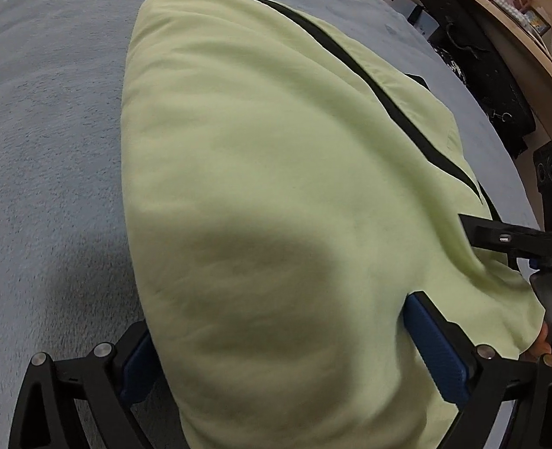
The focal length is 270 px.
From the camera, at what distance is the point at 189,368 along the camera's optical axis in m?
0.06

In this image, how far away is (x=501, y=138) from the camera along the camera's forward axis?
588 millimetres

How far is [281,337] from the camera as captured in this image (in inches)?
2.57

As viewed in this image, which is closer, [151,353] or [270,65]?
[151,353]

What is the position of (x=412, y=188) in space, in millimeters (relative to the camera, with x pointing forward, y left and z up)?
(118, -67, 17)

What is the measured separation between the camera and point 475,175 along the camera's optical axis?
22.8 centimetres

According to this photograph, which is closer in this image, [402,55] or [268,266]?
[268,266]

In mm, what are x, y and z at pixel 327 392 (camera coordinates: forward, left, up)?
(66, -14, -49)

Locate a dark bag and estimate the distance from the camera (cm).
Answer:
(480,69), 54.0 cm

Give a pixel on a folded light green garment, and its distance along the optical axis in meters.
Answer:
[285,194], 0.073 meters

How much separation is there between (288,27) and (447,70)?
485 millimetres

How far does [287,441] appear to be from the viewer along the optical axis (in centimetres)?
6.4

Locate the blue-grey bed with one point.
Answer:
(34,108)

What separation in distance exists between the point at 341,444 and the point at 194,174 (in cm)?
9.9

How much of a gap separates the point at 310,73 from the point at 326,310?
3.60 inches

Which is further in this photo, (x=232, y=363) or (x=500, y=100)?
(x=500, y=100)

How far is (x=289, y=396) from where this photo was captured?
6.4cm

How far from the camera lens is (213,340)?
64 mm

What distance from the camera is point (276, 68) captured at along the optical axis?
0.308 ft
